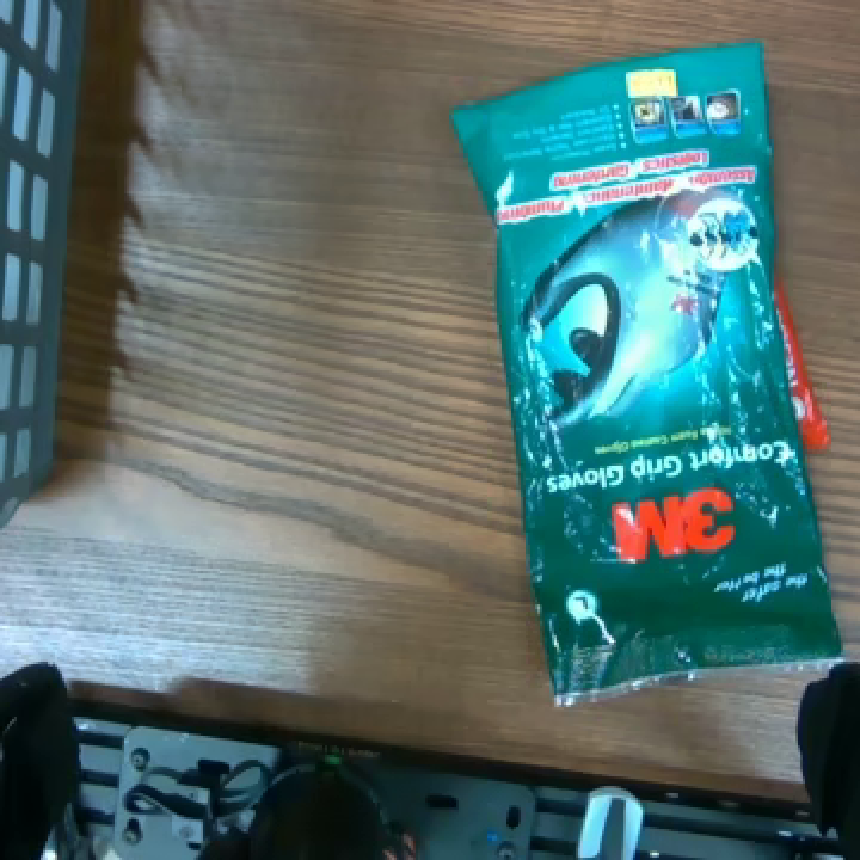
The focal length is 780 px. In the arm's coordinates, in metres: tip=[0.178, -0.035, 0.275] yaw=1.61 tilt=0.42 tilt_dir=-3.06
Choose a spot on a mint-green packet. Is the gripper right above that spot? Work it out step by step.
Mint-green packet: at (622, 154)
Where the gripper would land: (460, 476)
Gap right in the image ≈ 0.070 m
Gap up in the image ≈ 0.146 m
Image right, in the arm's axes = (cos(yaw), sin(yaw)) = (cos(1.61), sin(1.61)) = (-0.039, 0.999)
Image up, in the arm's axes = (-sin(yaw), cos(yaw)) = (-0.999, -0.039)
Move = gap right * image right + gap up * image up = 0.070 * (-0.039, 0.999) + 0.146 * (-0.999, -0.039) = (-0.149, 0.064) m
Goal = tip + move = (0.178, -0.035) + (-0.149, 0.064) = (0.029, 0.029) m
Distance to move = sqrt((-0.149)^2 + 0.064^2) = 0.162 m
Lined up (within 0.02 m)? 0.162 >= 0.02, so no
